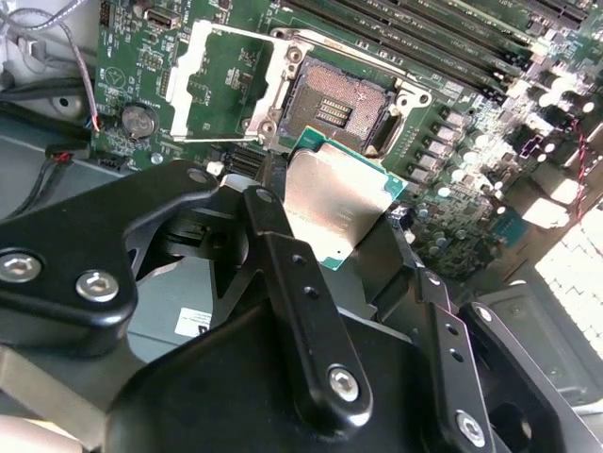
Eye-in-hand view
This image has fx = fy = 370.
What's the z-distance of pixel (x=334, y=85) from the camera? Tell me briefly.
Approximately 8.7in.
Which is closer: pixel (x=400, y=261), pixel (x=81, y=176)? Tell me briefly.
It looks like pixel (x=400, y=261) is nearer.
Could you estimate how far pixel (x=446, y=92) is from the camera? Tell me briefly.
That's 8.8in.
